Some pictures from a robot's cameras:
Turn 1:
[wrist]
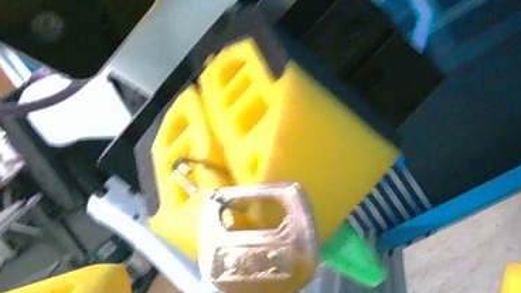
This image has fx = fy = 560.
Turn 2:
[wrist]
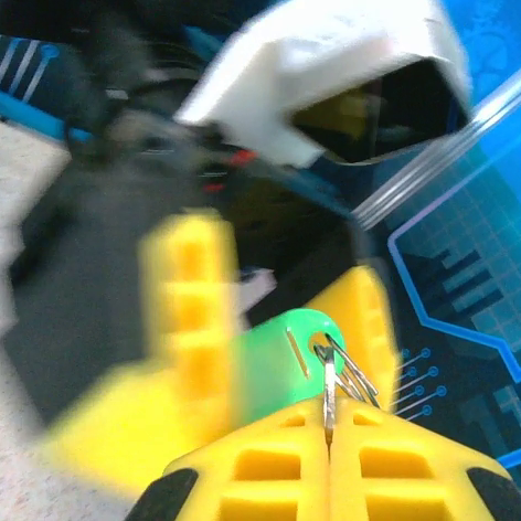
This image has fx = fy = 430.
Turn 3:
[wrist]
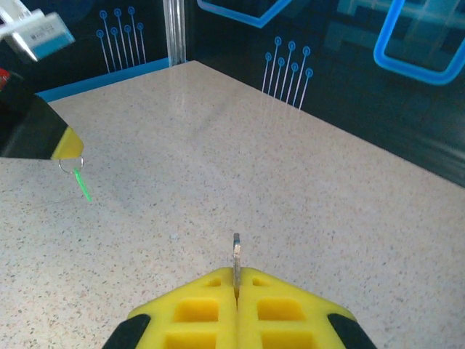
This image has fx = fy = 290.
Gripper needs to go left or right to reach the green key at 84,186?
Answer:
left
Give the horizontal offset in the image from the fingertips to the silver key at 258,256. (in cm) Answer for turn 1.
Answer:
left 1.0 cm
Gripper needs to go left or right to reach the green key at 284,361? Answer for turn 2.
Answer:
left
